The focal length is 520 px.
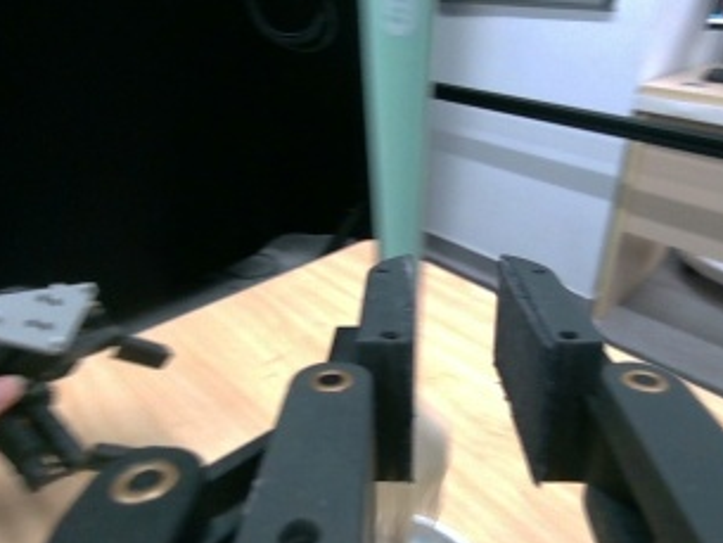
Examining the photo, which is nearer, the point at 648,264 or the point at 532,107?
the point at 532,107

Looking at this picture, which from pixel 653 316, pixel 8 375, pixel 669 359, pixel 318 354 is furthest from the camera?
pixel 653 316

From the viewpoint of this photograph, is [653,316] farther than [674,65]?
Yes

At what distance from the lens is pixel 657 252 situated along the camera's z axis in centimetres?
181.9

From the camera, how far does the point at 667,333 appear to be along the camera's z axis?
1.536 m

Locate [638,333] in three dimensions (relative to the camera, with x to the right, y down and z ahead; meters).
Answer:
(0.873, 0.195, 1.542)

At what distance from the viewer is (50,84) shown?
3.944 ft

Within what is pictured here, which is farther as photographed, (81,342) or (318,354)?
(318,354)

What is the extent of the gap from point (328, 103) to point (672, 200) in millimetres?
1092

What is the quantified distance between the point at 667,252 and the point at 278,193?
150.6 cm

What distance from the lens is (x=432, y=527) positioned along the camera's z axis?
1.251 feet

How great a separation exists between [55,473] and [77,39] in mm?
1149

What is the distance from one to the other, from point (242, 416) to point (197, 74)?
1166 mm

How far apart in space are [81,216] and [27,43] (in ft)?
1.328

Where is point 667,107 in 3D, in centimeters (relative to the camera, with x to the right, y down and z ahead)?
(77.8, -41.7, 123.1)

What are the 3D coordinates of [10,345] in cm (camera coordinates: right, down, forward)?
(-20.9, 4.4, 33.0)

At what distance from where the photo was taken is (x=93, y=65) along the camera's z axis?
4.068ft

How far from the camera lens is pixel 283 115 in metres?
1.624

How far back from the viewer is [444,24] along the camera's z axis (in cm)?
166.8

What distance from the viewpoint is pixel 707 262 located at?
168.5cm

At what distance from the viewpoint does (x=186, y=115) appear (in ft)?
4.690

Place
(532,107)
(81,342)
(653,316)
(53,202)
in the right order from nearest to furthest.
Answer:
(81,342)
(532,107)
(53,202)
(653,316)

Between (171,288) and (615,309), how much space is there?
1.421 metres
